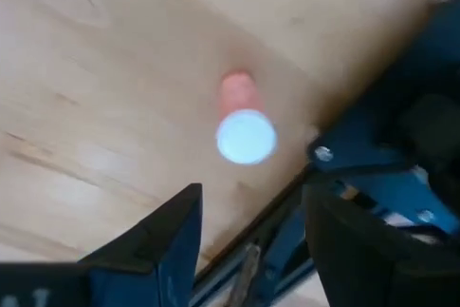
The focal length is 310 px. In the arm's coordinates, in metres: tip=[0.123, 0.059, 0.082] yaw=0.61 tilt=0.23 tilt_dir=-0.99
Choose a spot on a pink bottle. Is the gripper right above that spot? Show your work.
Pink bottle: at (243, 123)
Where the gripper would land: (252, 140)
Offset right in the picture ≈ -0.004 m
Offset up in the picture ≈ 0.008 m
Picture right, in the arm's axes = (cos(yaw), sin(yaw)) = (cos(0.61), sin(0.61)) = (0.820, 0.573)
Picture up, in the arm's axes = (-sin(yaw), cos(yaw)) = (-0.573, 0.820)
Move = offset right × picture right + offset up × picture up = -0.004 × (0.820, 0.573) + 0.008 × (-0.573, 0.820) = (-0.008, 0.004) m
Goal = tip + move = (0.123, 0.059) + (-0.008, 0.004) = (0.115, 0.063) m
Length of the move = √((-0.008)² + 0.004²) = 0.009 m
Lined up (within 0.02 m)? 0.009 < 0.02, so yes
